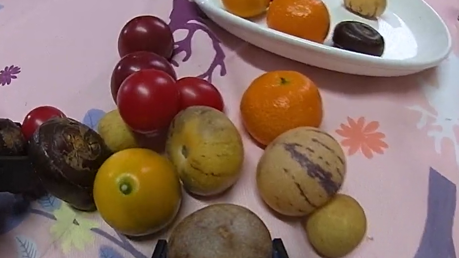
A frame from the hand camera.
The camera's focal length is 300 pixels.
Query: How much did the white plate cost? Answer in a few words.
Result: Can't tell from the photo.
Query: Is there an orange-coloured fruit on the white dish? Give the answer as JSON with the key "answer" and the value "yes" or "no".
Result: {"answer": "yes"}
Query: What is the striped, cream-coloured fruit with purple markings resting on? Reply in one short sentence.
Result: It is resting on a pink patterned tablecloth.
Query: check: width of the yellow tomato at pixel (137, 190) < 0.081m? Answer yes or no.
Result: yes
